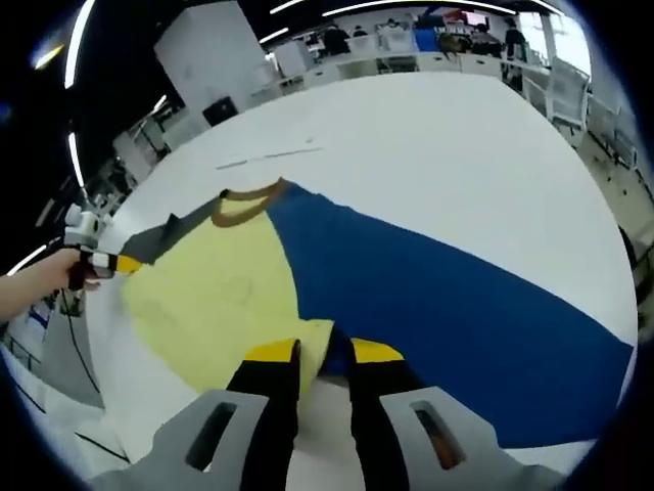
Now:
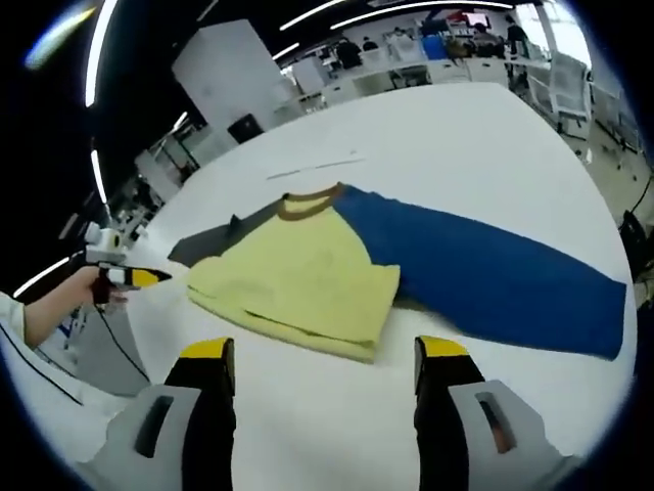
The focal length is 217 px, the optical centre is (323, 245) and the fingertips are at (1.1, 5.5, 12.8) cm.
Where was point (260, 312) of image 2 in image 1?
[174, 342]
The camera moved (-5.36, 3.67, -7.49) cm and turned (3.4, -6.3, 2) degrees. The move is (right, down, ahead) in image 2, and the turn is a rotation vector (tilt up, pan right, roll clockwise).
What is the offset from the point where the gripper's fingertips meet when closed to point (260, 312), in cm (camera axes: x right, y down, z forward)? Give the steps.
In image 1: (174, 342)
Lens distortion: too large to triangulate
Estimated depth ≈ 24.8 cm
Right of the camera ≈ -7.8 cm
Down from the camera ≈ 8.2 cm
Offset = (right, down, depth) - fingertips = (-7.8, 8.2, 24.8) - (1.1, 5.5, 12.8) = (-8.9, 2.7, 12.0) cm
Between the fingers? no
